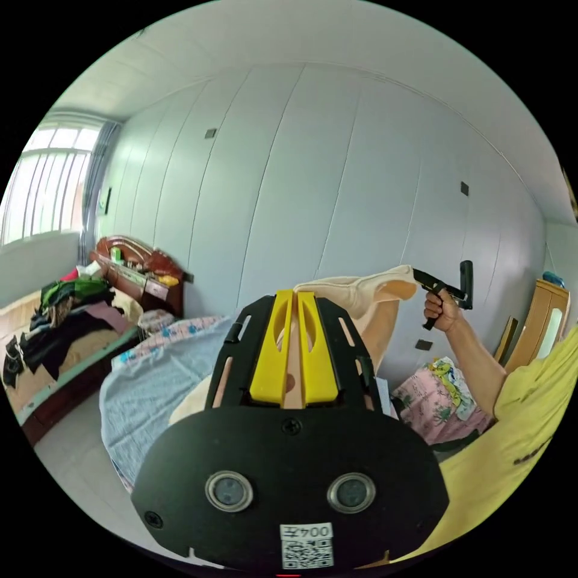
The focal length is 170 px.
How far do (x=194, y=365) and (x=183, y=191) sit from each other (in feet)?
6.005

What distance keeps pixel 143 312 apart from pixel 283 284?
1767 millimetres

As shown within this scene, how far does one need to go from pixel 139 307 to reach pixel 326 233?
225.7 centimetres

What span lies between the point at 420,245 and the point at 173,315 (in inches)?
107.90

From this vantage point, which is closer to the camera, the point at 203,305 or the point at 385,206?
the point at 385,206

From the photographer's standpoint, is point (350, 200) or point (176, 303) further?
point (176, 303)

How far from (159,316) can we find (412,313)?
2.688 meters

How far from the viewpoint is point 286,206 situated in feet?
4.488

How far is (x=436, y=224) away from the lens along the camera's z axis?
1.133m

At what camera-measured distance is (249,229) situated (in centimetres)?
148.5

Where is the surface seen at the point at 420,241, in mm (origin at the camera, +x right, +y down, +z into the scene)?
(1157, -473, 1214)

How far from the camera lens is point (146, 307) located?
1630mm

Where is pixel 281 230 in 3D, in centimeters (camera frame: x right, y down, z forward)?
(-8.4, -55.8, 143.7)

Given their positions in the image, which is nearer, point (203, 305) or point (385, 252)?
point (385, 252)

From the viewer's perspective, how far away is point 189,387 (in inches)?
27.67

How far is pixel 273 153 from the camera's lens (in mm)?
1235

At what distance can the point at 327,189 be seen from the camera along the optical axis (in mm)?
1259

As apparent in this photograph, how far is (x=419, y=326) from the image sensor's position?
143.1 cm

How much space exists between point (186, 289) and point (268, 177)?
5.044 feet

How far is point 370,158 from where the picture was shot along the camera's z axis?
1.094 meters

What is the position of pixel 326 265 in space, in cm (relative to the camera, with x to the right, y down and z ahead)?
(30.5, -25.2, 144.9)
